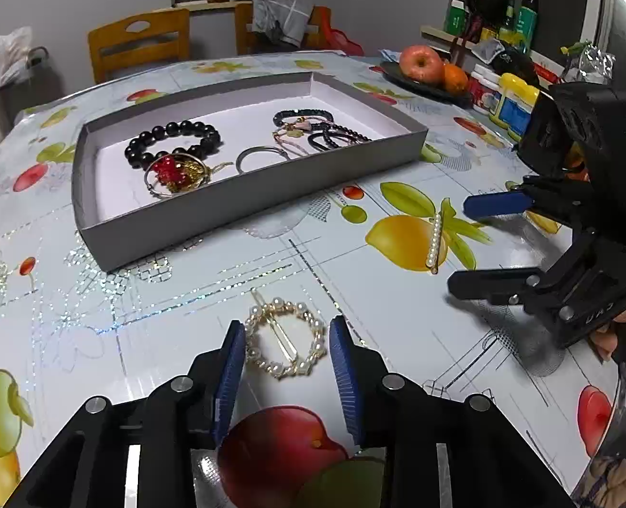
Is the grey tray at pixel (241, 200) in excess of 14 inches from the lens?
no

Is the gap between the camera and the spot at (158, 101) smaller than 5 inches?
no

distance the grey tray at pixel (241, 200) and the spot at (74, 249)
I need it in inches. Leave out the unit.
5

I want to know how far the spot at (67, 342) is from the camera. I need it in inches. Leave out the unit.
5

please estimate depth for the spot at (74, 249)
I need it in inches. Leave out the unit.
6

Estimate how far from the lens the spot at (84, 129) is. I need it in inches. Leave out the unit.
8

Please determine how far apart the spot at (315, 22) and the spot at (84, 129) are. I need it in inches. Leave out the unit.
48

